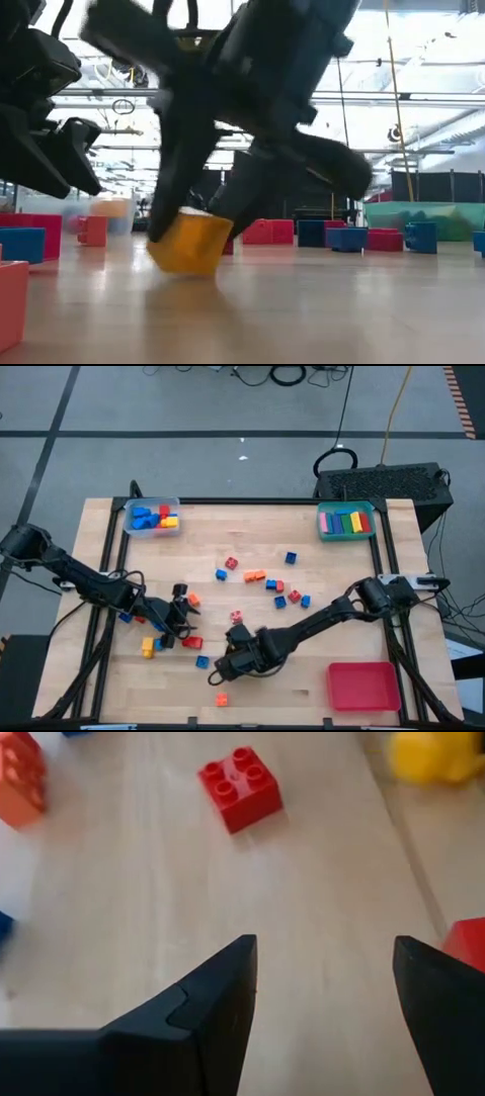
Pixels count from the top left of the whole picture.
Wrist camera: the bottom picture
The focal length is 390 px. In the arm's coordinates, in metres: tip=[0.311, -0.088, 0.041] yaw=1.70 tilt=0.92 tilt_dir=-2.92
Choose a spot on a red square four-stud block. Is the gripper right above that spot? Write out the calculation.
Red square four-stud block: pixel (241, 787)
Going straight down, the gripper lands at: (330, 1005)
Offset right in the picture: about -0.036 m
Offset up in the picture: about 0.100 m
Picture right, in the arm's axes = (cos(yaw), sin(yaw)) = (cos(1.70), sin(1.70)) = (-0.129, 0.992)
Picture up, in the arm's axes = (-sin(yaw), cos(yaw)) = (-0.992, -0.129)
Move = offset right * picture right + offset up * picture up = -0.036 * (-0.129, 0.992) + 0.100 * (-0.992, -0.129) = (-0.095, -0.049) m
New position = tip + move = (0.311, -0.088) + (-0.095, -0.049) = (0.216, -0.137) m
Length of the move = sqrt((-0.095)^2 + (-0.049)^2) = 0.107 m
Lined up (within 0.02 m)? 0.107 >= 0.02, so no
